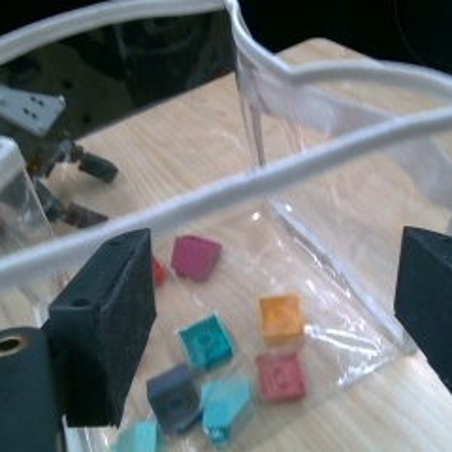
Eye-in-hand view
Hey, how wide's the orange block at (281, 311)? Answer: 1.3 inches
